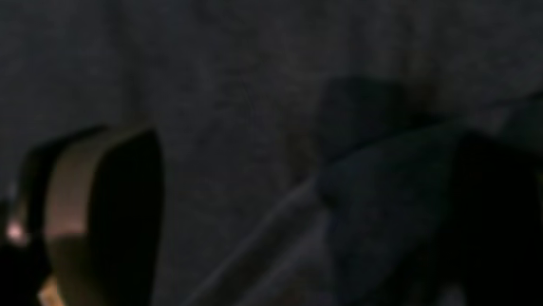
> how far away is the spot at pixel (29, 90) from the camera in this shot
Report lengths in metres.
About 0.233 metres from the camera.
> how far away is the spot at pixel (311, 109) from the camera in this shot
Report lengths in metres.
About 0.182 metres from the camera.
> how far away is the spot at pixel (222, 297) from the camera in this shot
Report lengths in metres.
About 0.224 metres from the camera.
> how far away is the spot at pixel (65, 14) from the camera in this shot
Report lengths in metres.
About 0.212 metres from the camera.
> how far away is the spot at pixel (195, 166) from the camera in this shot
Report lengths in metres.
About 0.209 metres from the camera.
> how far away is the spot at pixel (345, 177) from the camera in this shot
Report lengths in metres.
About 0.184 metres from the camera.
